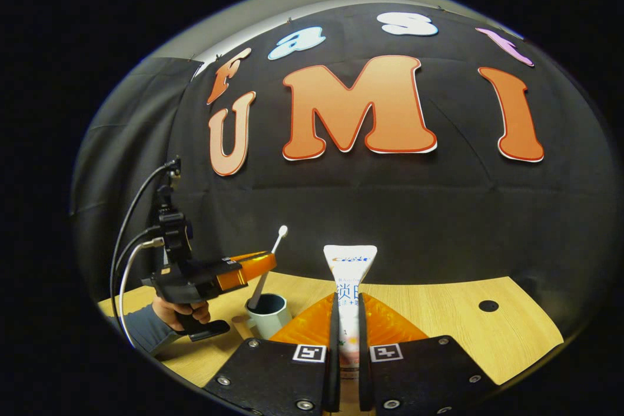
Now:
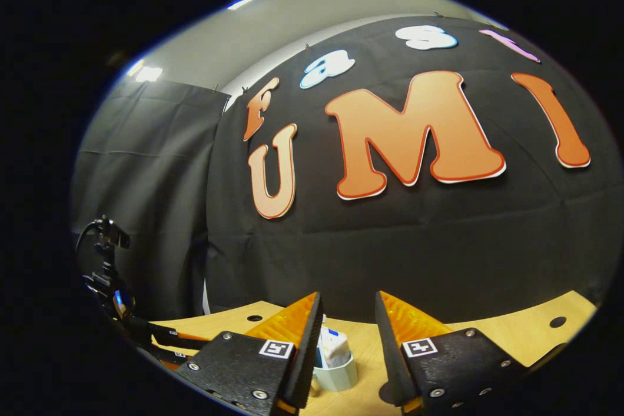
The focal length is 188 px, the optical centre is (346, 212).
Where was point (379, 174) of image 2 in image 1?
[320, 140]
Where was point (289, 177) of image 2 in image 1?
[243, 139]
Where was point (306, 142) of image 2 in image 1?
[262, 109]
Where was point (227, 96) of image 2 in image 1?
[200, 63]
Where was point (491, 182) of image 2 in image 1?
[421, 158]
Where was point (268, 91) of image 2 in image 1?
[238, 60]
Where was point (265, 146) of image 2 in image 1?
[225, 110]
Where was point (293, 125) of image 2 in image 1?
[253, 93]
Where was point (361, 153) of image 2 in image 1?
[307, 121]
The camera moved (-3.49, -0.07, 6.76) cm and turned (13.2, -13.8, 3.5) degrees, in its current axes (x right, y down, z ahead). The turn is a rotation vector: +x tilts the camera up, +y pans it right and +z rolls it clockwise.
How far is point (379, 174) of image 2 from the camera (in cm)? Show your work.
Same point in image 1: (320, 140)
Lens distortion: too large to triangulate
Depth ≈ 38.0 cm
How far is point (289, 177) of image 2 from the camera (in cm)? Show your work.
Same point in image 1: (243, 139)
Lens distortion: too large to triangulate
Depth ≈ 52.4 cm
